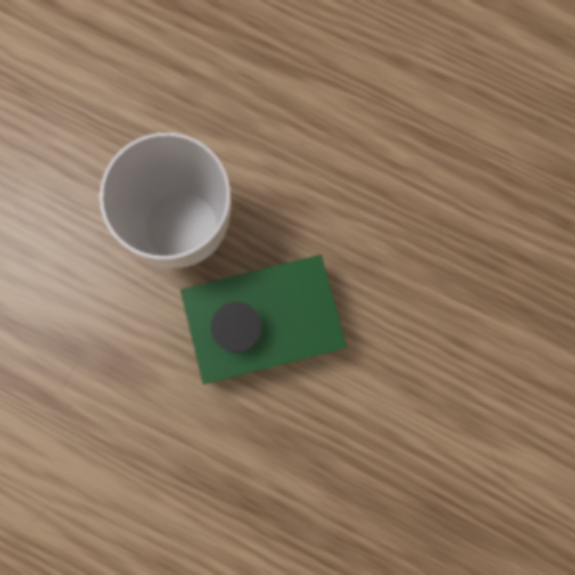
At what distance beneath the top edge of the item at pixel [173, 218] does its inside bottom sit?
~6.8 cm
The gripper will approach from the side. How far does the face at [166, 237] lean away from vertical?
~90 deg
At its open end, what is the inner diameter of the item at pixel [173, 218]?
~6.1 cm
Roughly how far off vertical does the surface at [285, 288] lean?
~90 deg
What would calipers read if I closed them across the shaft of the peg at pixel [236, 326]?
~2.7 cm
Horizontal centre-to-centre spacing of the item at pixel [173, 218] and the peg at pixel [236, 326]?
~7.1 cm
